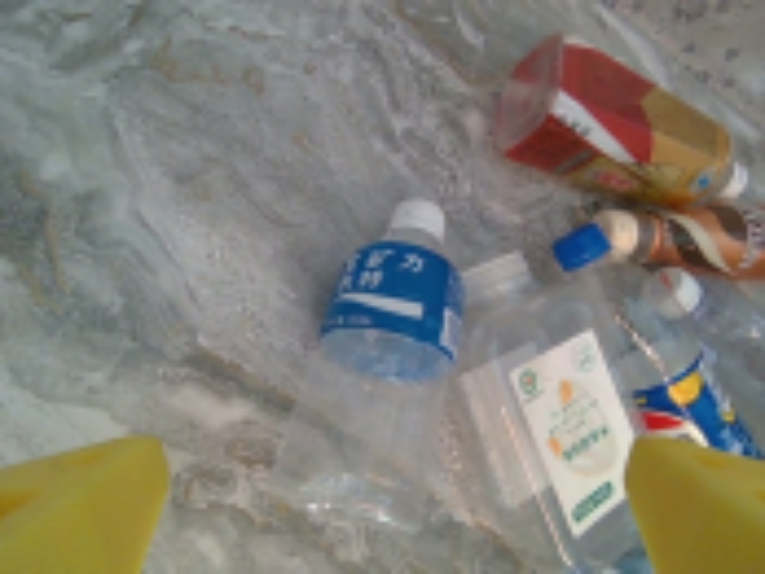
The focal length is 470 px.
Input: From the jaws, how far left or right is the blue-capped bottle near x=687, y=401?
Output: 165 millimeters right
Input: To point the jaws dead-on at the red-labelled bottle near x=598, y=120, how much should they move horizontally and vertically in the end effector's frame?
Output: 114 millimeters right, 44 millimeters up
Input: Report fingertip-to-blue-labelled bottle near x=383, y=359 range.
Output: 102 millimeters
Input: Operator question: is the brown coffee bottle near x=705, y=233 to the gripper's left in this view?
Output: no
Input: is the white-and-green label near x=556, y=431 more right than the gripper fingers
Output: yes
